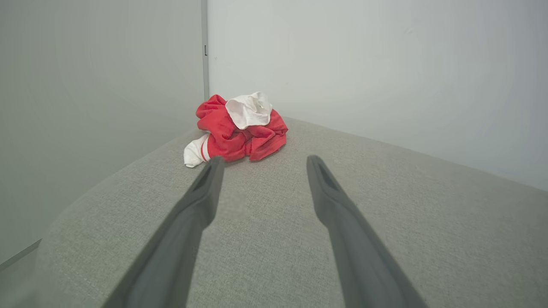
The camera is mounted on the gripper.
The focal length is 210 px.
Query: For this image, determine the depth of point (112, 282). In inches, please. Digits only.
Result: 7.5
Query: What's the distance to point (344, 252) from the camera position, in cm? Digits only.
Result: 6.4
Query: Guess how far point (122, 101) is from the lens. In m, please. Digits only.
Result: 0.564
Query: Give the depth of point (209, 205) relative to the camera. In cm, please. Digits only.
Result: 8.0
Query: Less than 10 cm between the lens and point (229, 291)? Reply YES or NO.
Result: NO
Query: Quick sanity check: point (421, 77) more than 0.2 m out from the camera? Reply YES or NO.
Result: YES
